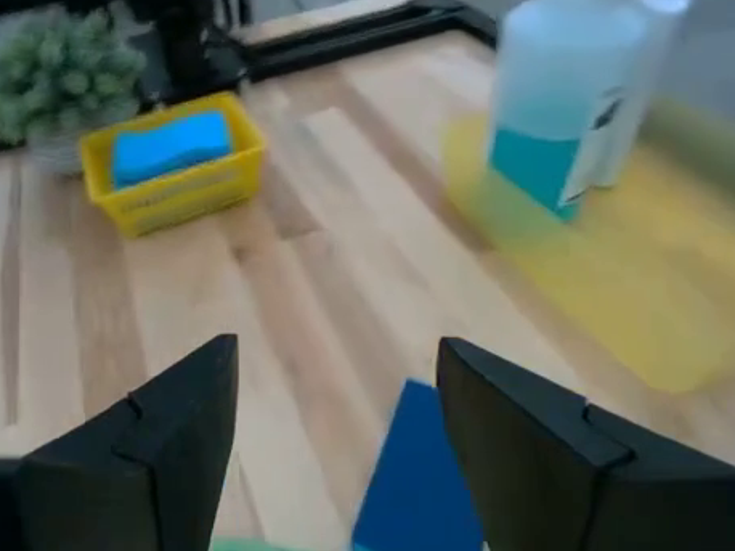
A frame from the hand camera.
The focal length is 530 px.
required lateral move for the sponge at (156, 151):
left
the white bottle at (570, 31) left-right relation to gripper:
right
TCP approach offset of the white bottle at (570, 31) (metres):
0.253
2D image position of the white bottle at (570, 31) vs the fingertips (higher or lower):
higher
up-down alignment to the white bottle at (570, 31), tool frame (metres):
up: 0.080
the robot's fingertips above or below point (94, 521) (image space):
above
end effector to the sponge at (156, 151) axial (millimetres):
378
